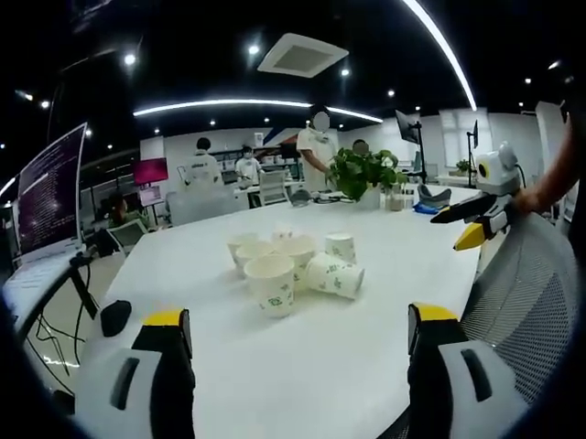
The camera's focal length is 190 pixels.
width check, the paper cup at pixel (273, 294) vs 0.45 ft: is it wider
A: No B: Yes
A: No
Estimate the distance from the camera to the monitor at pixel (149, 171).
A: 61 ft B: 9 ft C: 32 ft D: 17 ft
B: 9 ft
